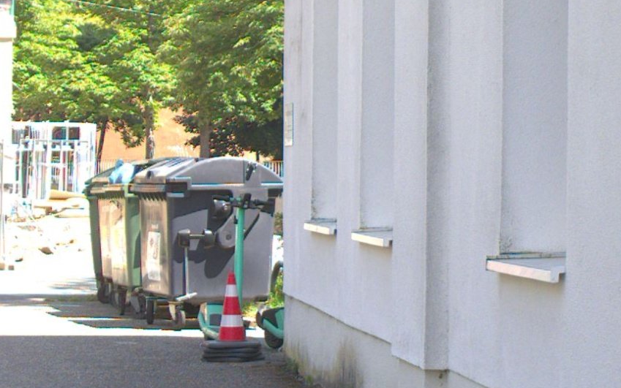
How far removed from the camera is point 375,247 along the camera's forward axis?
45.2 feet

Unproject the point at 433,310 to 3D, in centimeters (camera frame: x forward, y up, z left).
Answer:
(1147, -53, -56)

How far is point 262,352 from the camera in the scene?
17.5 m

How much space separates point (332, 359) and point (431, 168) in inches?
179

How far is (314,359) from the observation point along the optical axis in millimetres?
16689

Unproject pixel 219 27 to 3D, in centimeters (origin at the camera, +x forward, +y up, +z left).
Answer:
(7061, 466, 255)

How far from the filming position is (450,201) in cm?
1123

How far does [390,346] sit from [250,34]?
189ft

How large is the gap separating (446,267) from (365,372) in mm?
3255

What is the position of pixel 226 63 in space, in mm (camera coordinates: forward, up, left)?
(70776, 3665, 2381)

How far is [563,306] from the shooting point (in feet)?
30.3

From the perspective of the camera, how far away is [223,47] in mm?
70529

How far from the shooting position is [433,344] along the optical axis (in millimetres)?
11448

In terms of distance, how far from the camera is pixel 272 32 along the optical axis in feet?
230

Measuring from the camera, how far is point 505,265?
10138 mm
